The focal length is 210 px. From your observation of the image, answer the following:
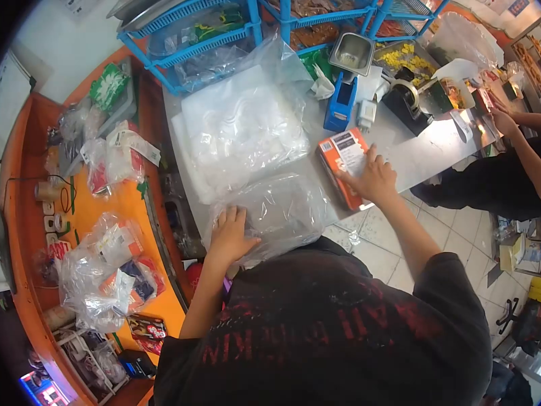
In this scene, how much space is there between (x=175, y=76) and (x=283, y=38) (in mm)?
322

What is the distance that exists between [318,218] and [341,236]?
0.912 m

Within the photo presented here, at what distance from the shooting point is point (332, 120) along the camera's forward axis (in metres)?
0.458

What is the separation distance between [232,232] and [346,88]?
0.492m

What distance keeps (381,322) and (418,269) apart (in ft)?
0.680

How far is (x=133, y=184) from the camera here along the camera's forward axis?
538mm

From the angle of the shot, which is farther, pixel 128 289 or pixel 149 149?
pixel 149 149

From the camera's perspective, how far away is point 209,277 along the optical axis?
1.172 ft

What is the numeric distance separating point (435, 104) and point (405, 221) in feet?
1.686

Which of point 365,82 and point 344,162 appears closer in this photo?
point 344,162

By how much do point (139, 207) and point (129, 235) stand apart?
90 millimetres

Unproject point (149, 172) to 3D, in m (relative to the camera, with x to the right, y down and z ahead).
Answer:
(-0.386, -0.094, 0.576)

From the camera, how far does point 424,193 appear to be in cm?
114.1

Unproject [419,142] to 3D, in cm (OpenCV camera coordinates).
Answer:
(44.0, -18.3, 48.5)

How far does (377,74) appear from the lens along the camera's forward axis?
48.0 centimetres

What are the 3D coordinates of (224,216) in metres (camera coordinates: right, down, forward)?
(-0.102, 0.030, 0.456)

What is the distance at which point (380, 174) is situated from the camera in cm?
38.3

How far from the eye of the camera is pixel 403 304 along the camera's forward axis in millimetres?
171

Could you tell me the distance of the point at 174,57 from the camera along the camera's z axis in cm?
38.4

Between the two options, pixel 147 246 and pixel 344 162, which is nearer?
pixel 344 162

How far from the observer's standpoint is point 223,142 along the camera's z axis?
48.2cm
